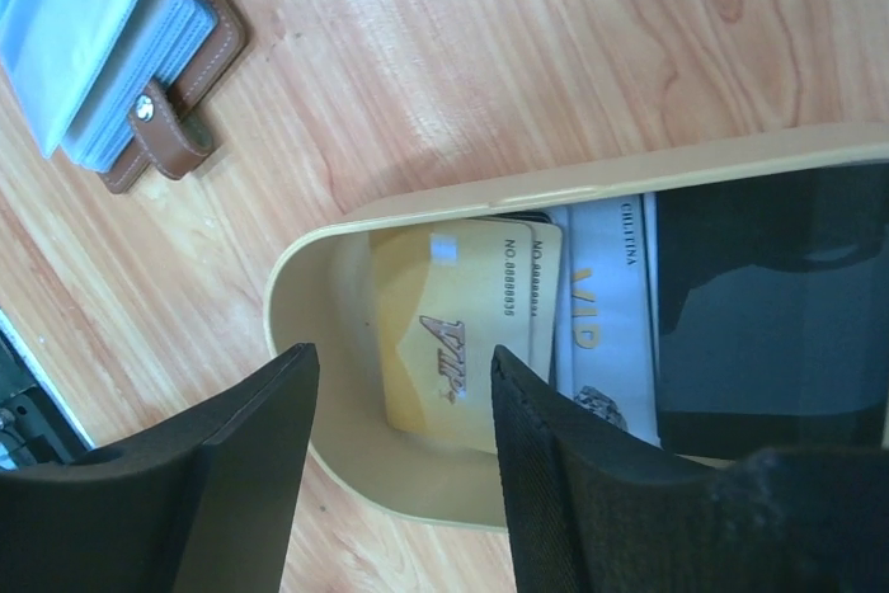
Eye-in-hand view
**Question:** gap between jaw tips and the pale VIP card @ (454, 269)? In cm, please.
**Answer:** 3.7

**Question:** Would you say the tan oval dish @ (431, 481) is less than 8.2 centimetres from the gripper's fingertips? (yes/no)
**Answer:** yes

